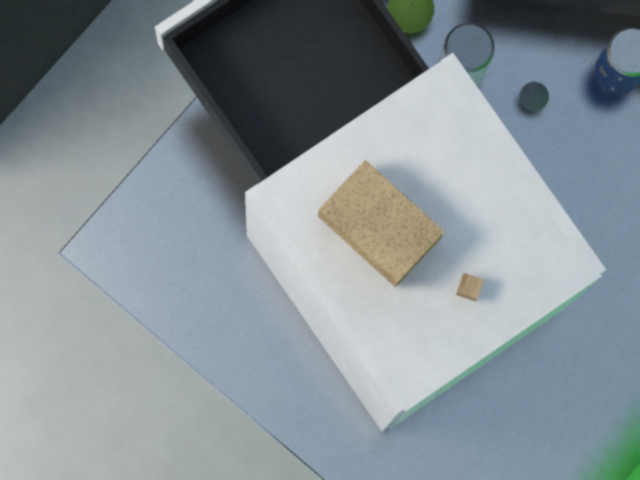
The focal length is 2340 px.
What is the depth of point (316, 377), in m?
3.097
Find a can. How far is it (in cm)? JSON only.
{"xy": [470, 49], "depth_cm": 303.9}
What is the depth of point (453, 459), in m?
3.086
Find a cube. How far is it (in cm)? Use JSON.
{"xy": [469, 287], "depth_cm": 273.1}
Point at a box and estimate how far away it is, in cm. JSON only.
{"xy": [380, 223], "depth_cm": 270.4}
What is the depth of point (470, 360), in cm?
274.4
